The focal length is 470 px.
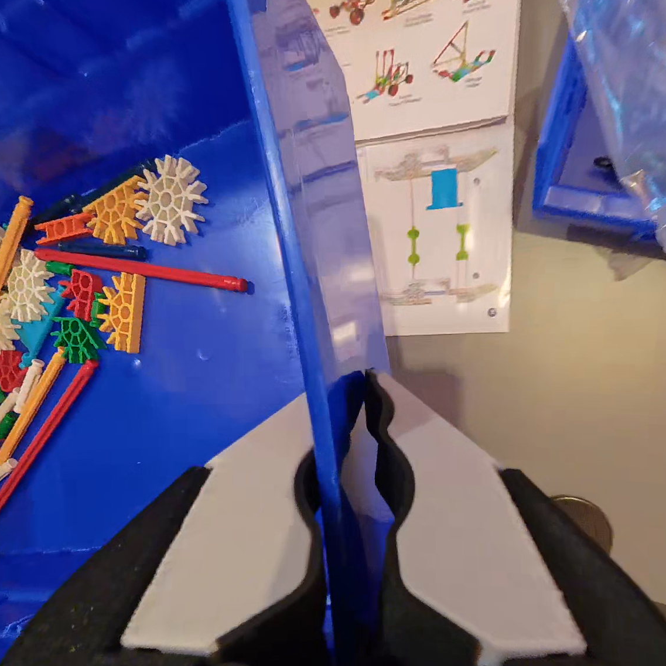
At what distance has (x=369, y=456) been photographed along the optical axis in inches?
4.94

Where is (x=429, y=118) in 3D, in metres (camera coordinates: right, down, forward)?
(0.069, -0.143, 0.362)

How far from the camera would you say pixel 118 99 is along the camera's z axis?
0.205 metres

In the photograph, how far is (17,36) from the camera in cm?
18.0

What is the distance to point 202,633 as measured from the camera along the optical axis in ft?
0.192

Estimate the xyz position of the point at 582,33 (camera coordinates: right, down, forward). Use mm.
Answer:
(118, -135, 247)

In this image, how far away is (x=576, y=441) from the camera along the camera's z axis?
32.7 cm

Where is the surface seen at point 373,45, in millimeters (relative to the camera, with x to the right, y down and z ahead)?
(31, -200, 390)

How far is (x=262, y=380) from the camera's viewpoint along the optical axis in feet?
0.655

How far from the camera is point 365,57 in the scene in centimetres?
39.1

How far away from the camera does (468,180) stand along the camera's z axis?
360 millimetres

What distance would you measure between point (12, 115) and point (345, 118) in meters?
0.131

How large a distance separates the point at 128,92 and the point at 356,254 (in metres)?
0.116

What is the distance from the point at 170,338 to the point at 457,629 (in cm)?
18.9

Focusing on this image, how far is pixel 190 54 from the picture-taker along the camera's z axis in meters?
0.189
